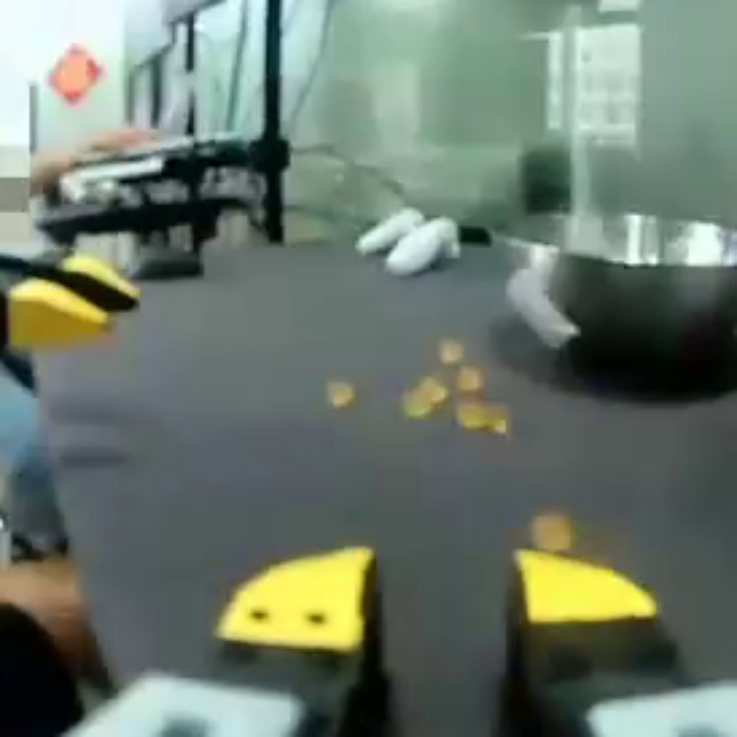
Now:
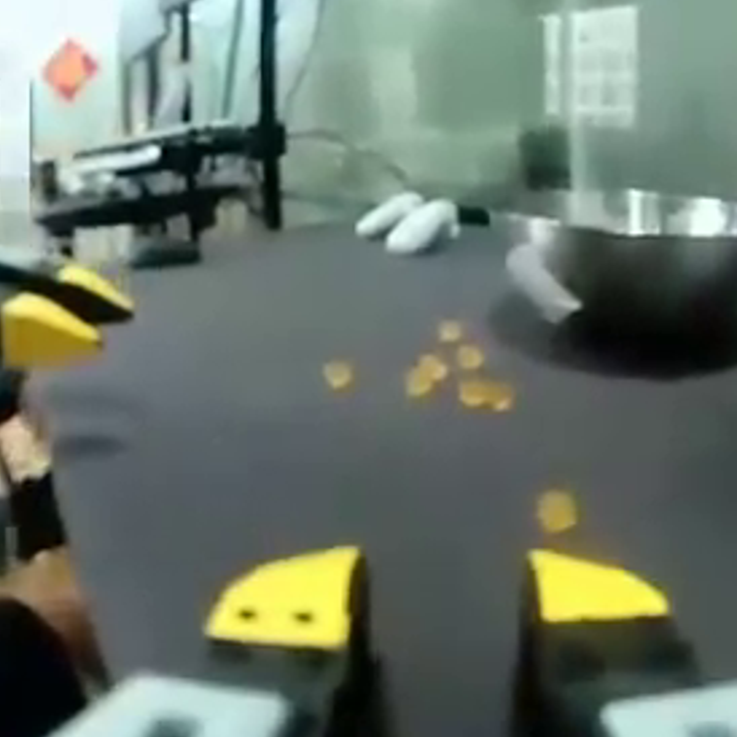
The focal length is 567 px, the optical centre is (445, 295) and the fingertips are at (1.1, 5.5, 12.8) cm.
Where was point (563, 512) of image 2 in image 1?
[558, 534]
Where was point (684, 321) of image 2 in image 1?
[680, 349]
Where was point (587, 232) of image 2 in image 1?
[586, 260]
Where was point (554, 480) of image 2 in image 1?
[550, 503]
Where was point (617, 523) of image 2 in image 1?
[611, 540]
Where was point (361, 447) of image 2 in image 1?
[363, 465]
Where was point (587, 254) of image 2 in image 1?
[585, 282]
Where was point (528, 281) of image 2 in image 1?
[528, 306]
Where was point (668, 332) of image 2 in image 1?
[664, 359]
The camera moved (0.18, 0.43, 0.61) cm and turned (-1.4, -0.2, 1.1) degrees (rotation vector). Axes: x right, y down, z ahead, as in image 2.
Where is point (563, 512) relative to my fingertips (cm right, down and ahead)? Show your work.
Match in image 1: (558, 534)
Lens distortion: too large to triangulate
Depth by eye ≈ 19.6 cm
Right of the camera ≈ 4.4 cm
Down from the camera ≈ 8.0 cm
Offset = (right, down, depth) − fingertips = (4.4, 8.0, 19.6) − (1.1, 5.5, 12.8) = (3.3, 2.5, 6.8) cm
Between the fingers? no
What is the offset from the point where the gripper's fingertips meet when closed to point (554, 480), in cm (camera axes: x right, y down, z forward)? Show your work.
Match in image 1: (550, 503)
Lens distortion: small
Without the rotation = (550, 503) rotated by (1.4, 0.2, -1.1) degrees = (555, 486)
Disparity in y = 486 − 480 = 6 px, too small to triangulate
Depth by eye ≈ 22.7 cm
Right of the camera ≈ 4.6 cm
Down from the camera ≈ 7.8 cm
Offset = (right, down, depth) − fingertips = (4.6, 7.8, 22.7) − (1.1, 5.5, 12.8) = (3.5, 2.3, 9.9) cm
Between the fingers? no
